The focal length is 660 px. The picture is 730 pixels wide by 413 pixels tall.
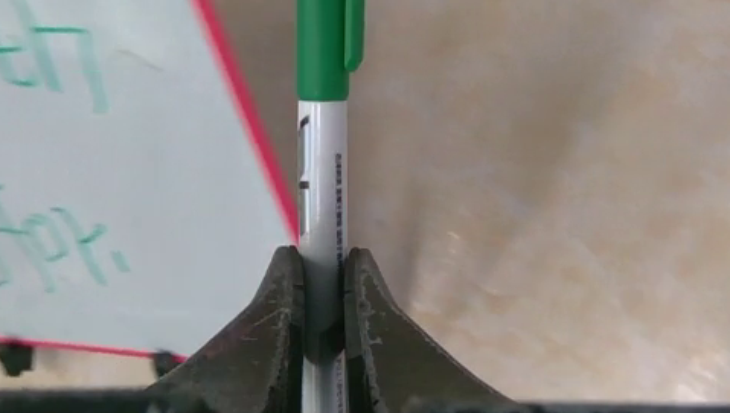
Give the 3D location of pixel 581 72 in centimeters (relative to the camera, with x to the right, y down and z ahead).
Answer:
(12.7, -7.9, 38.5)

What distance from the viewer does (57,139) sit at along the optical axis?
333mm

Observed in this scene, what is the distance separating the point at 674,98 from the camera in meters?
0.366

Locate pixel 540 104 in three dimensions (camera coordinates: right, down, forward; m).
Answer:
(0.104, -0.061, 0.393)

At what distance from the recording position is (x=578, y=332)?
379 mm

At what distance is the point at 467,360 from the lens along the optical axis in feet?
1.316

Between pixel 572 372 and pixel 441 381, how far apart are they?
33.0cm

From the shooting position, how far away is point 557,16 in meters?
0.391

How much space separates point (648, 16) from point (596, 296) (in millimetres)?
162

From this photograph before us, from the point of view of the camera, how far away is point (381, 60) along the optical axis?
430mm

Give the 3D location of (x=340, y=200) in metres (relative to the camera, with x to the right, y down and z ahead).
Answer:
(-0.005, -0.001, 0.133)

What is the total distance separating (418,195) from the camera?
0.417m

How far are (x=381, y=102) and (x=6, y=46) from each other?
0.723 feet

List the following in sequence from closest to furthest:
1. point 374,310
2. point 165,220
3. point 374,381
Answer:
1. point 374,381
2. point 374,310
3. point 165,220

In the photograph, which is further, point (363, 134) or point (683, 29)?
point (363, 134)

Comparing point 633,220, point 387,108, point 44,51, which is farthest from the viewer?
point 387,108

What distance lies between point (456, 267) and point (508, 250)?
33mm

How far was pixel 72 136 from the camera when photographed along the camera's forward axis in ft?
1.071

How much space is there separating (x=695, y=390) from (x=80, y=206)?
0.348 m

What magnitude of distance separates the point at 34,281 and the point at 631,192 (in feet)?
1.239

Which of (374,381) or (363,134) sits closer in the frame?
(374,381)

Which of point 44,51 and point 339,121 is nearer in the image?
point 339,121

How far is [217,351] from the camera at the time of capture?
0.285 ft
